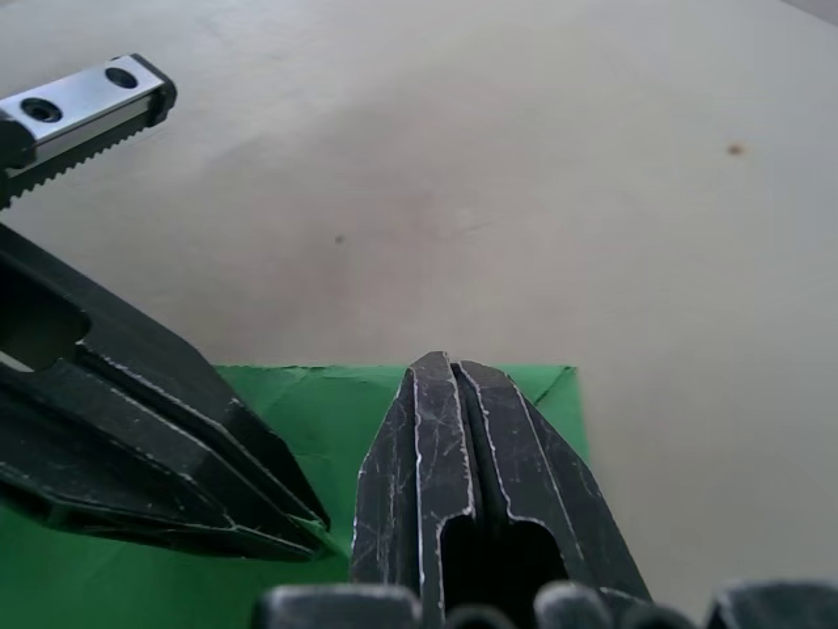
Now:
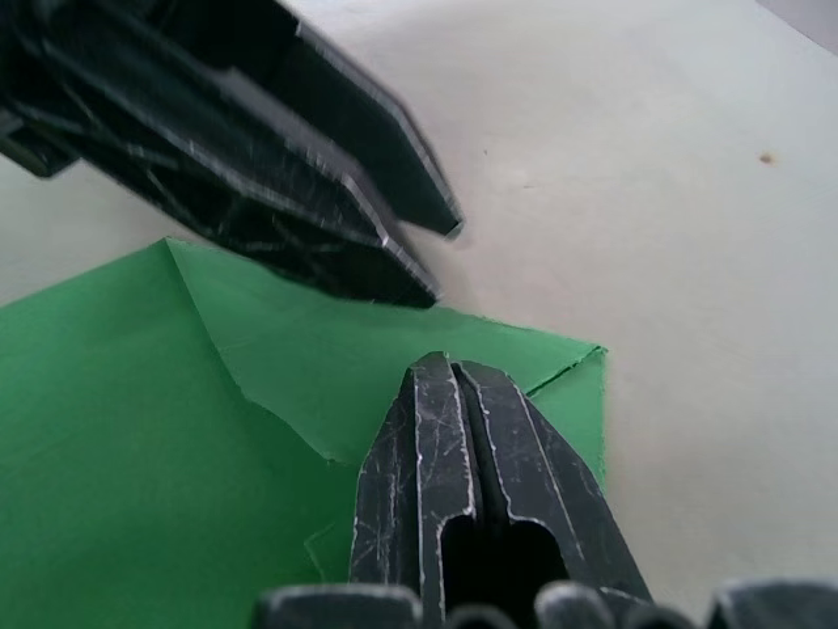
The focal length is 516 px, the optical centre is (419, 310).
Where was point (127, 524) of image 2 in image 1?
out of view
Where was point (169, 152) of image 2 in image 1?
moved
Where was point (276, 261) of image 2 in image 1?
moved
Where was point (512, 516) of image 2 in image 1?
on the gripper
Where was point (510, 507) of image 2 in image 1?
on the gripper
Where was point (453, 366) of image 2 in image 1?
on the gripper
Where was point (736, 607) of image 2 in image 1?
on the gripper
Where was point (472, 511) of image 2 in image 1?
on the gripper
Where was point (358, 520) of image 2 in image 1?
on the gripper
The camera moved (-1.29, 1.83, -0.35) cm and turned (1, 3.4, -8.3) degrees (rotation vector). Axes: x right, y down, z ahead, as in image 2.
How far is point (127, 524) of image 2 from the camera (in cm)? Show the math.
Same point in image 1: out of view, so can't triangulate
Estimated depth ≈ 9.0 cm
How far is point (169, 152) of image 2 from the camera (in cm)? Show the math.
Same point in image 1: it moved, so can't triangulate
Estimated depth ≈ 7.3 cm
